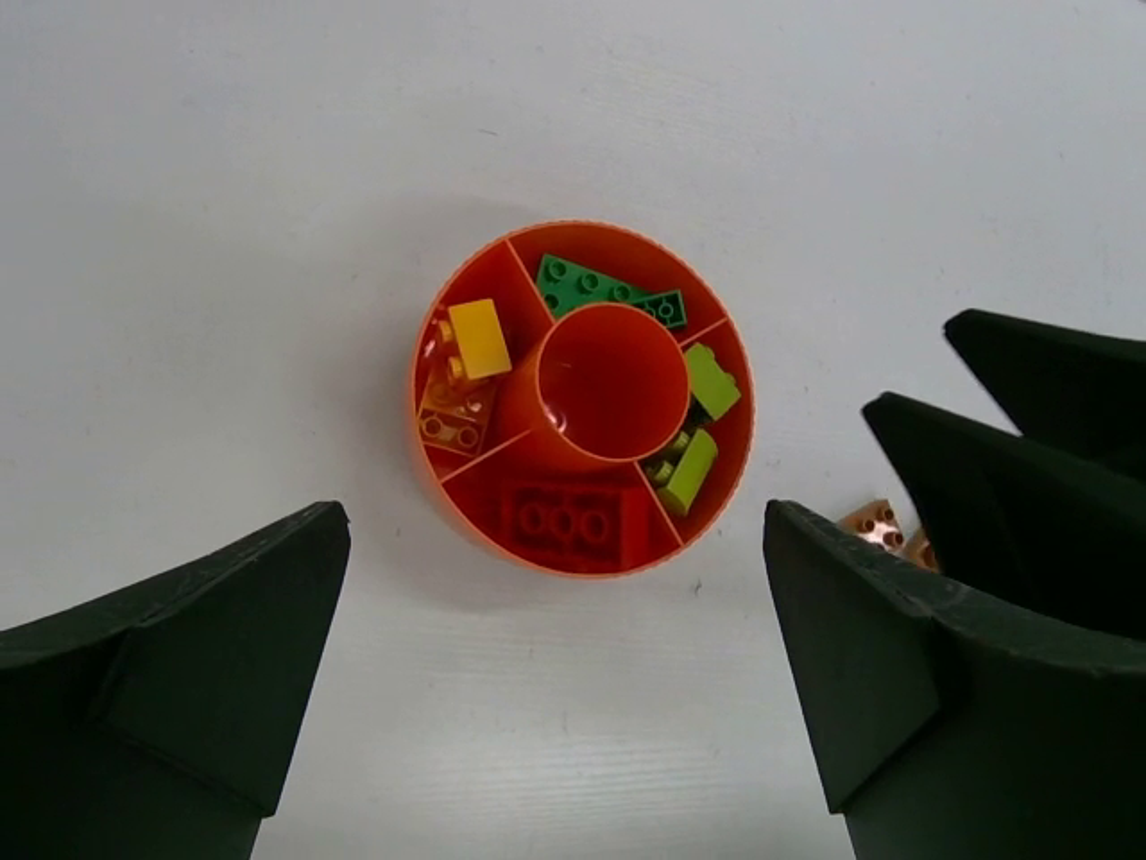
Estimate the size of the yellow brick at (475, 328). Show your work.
Physical size ≈ 3.1 cm
Edge pixels: (468, 303), (489, 375)
Apparent size = sqrt((489 - 468)^2 + (375 - 303)^2) = 75 px
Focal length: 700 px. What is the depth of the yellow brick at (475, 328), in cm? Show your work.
Depth = focal length * physical size / apparent size = 700 * 3.1 / 75 = 28.9 cm
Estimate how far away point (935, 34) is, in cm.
50.4
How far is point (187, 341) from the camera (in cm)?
32.9
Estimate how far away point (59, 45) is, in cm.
33.0
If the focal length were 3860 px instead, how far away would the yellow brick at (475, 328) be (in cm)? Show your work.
Depth = focal length * physical size / apparent size = 3860 * 3.1 / 75 = 159.5 cm
